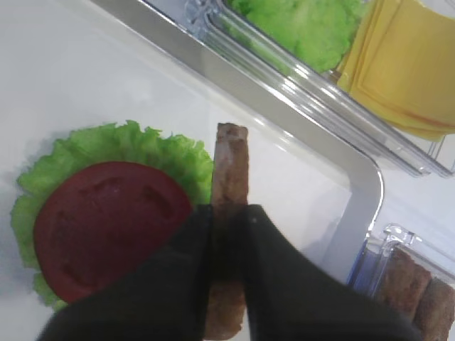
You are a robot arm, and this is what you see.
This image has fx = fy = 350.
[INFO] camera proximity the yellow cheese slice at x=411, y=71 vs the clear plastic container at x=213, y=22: the clear plastic container
